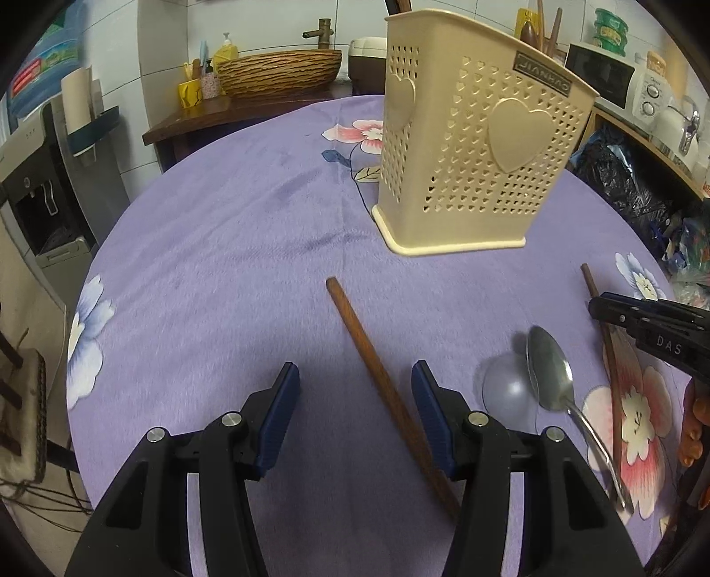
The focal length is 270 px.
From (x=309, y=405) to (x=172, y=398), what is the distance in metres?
0.072

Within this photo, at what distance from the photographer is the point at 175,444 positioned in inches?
2.38

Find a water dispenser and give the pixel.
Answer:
[45, 199]

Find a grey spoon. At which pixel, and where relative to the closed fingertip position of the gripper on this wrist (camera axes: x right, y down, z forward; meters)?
[506, 391], offset (0.082, 0.016, -0.006)

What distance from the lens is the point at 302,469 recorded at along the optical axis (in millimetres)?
98

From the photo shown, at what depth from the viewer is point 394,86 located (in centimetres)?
12.1

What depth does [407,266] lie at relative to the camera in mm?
175

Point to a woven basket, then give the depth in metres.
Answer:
(279, 71), 0.490 metres

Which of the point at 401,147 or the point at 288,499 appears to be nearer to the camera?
the point at 288,499

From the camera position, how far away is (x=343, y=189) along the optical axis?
0.226 metres

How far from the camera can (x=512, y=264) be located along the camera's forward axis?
0.187 m

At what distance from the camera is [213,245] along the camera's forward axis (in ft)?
0.574

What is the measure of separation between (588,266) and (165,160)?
1.006m

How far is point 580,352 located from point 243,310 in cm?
22.4

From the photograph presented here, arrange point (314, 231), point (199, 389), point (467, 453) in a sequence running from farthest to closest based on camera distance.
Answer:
point (314, 231) > point (199, 389) > point (467, 453)

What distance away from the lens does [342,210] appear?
20.6 centimetres

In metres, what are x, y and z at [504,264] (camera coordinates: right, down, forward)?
(0.114, -0.026, 0.186)

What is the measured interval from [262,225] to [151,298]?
3.84 inches

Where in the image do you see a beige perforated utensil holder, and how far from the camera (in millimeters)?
(479, 147), 122 millimeters

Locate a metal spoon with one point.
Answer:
(548,373)

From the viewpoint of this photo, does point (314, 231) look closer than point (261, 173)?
Yes

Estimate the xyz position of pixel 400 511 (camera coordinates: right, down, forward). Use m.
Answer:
(0.019, 0.091, 0.088)
